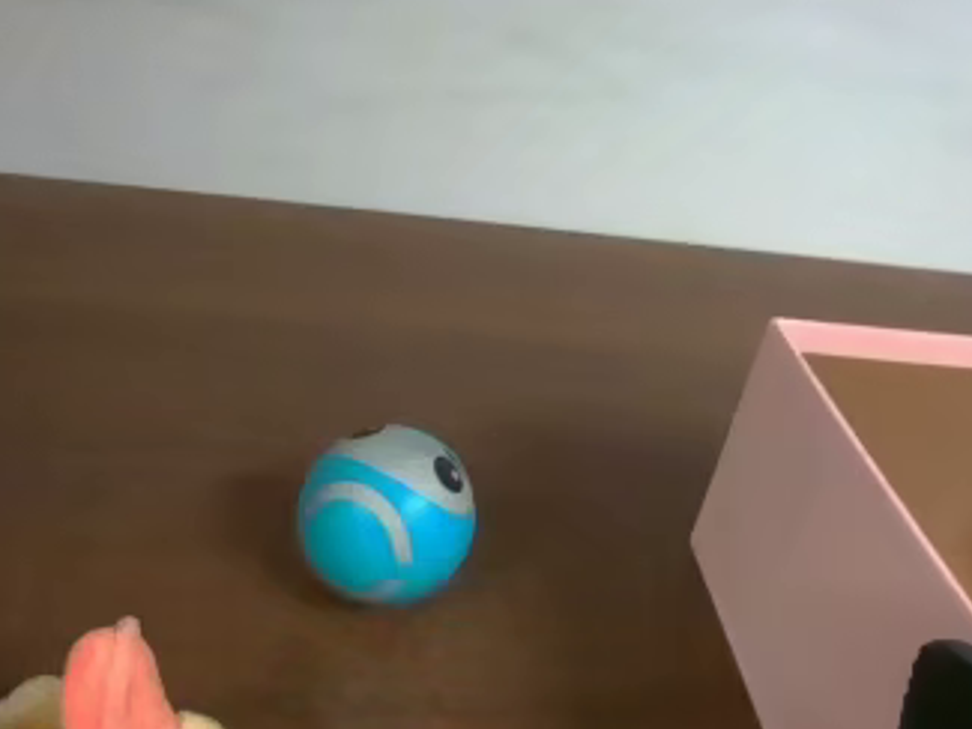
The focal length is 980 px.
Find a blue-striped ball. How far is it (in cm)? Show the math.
Location: (384, 512)
Opposite edges: (300, 513), (474, 513)
Size in the image = 474 − 300 = 174 px
Actual size ≈ 5.5 cm
Distance = focal length × actual size / size in the image = 980 × 5.5 / 174 = 31.0 cm
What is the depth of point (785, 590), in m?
0.304
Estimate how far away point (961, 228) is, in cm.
66.6
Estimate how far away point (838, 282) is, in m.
0.632
